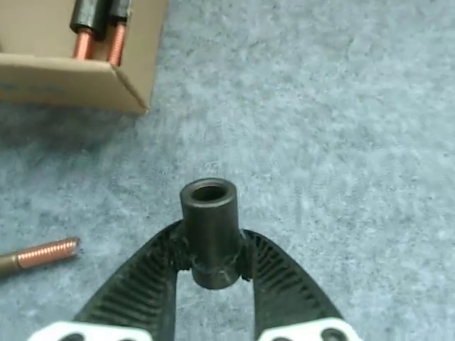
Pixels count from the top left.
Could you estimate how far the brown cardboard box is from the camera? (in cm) Its depth is about 18.0 cm.
